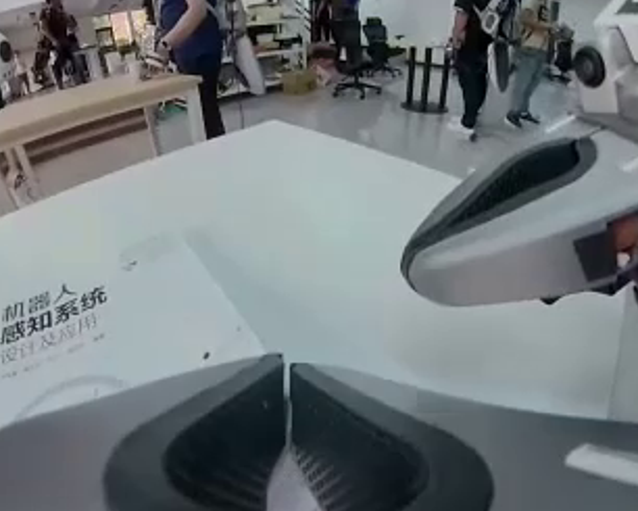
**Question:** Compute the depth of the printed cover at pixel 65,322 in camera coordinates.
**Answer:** 202 millimeters

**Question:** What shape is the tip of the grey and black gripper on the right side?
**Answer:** It tapers to a rounded tip, a bit like a beak.

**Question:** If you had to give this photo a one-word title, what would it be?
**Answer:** Robotics

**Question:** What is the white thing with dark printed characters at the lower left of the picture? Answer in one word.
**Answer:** Book

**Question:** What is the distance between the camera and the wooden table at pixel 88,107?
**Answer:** 955 millimeters

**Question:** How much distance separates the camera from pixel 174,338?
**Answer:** 206 millimeters

